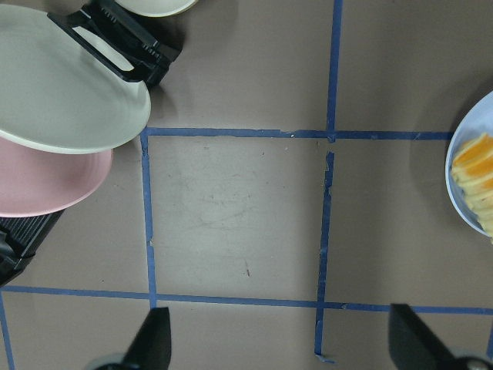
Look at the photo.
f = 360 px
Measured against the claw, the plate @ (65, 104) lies left.
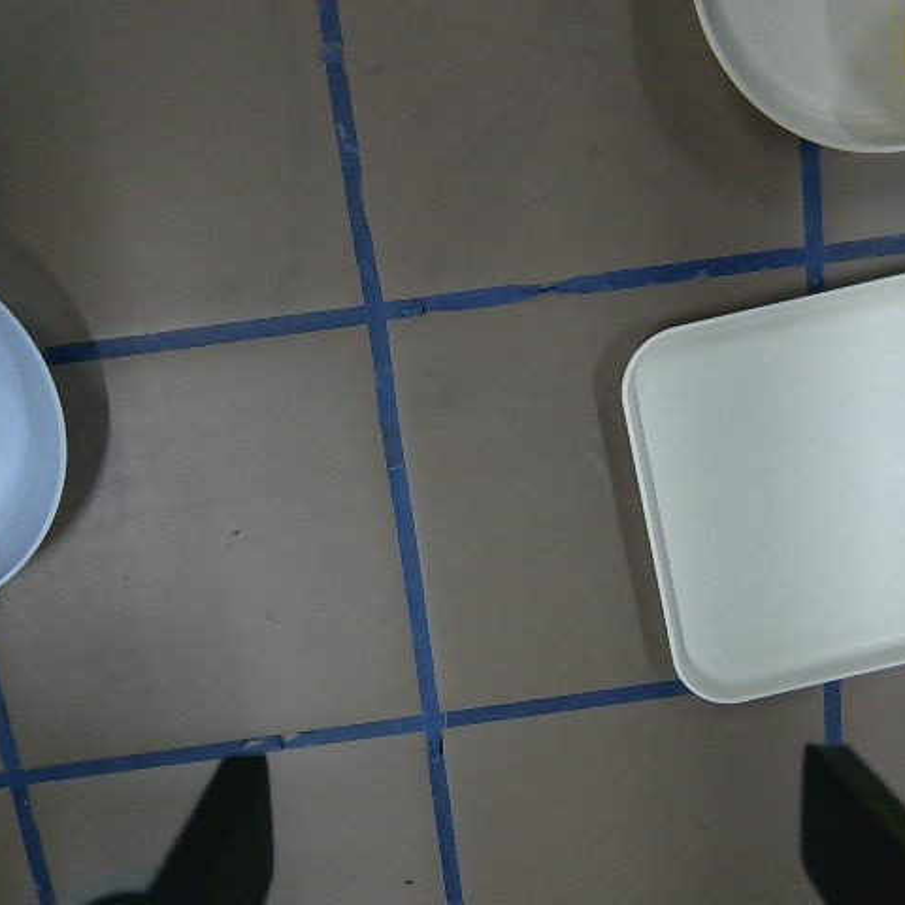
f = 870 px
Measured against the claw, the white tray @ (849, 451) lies right.
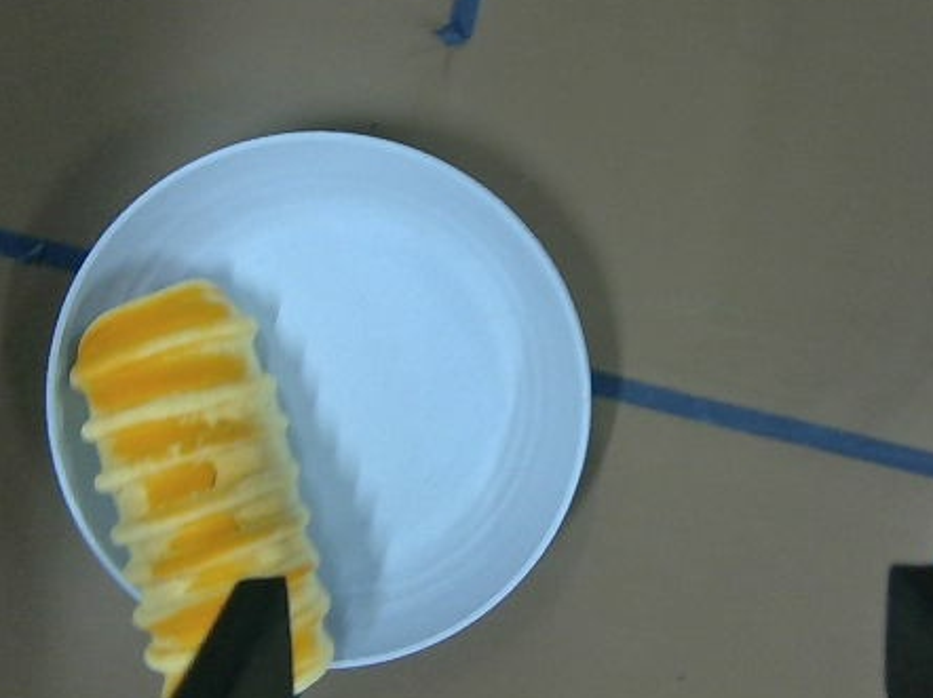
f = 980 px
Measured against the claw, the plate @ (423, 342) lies left.
